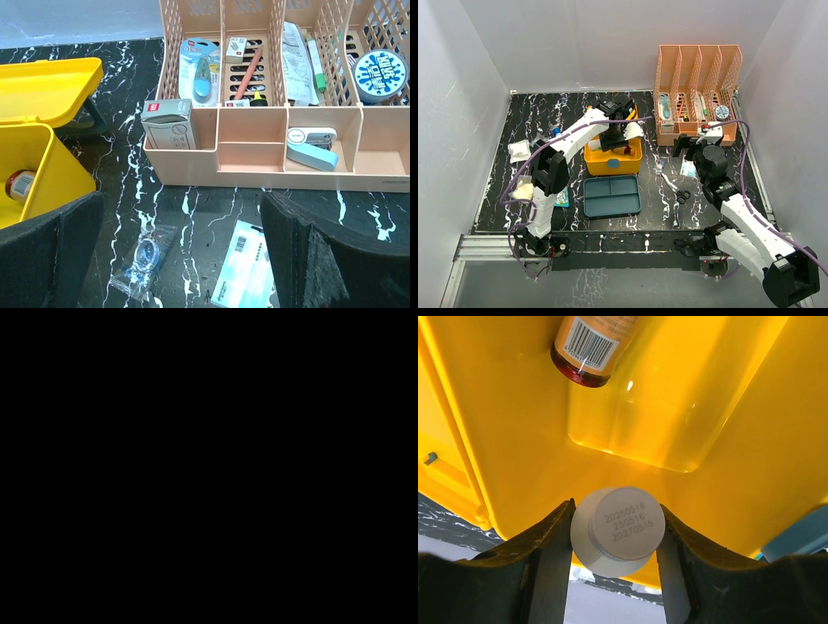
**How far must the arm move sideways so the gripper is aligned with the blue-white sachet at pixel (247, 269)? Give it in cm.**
Right by 6.7 centimeters

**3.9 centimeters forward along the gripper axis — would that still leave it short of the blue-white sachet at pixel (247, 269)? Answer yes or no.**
No

